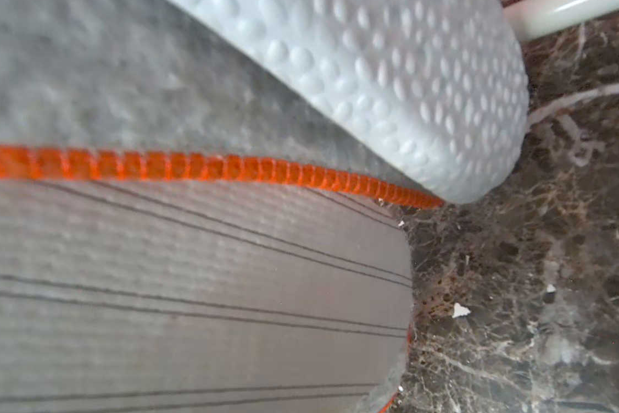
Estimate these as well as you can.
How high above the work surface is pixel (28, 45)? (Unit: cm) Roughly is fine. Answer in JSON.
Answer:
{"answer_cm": 15}
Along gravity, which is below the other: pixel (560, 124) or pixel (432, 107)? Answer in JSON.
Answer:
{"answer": "pixel (560, 124)"}
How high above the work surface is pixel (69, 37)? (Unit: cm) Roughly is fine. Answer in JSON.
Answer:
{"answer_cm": 15}
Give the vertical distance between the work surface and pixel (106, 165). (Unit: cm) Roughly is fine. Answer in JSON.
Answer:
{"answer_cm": 14}
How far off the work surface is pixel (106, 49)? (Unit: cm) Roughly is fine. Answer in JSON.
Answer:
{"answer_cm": 14}
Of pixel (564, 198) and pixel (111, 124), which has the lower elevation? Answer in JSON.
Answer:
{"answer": "pixel (564, 198)"}
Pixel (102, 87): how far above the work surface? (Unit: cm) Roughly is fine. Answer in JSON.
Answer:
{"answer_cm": 14}
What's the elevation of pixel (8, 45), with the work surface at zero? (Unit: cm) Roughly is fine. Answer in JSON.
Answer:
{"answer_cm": 15}
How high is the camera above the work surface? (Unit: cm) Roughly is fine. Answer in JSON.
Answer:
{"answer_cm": 16}
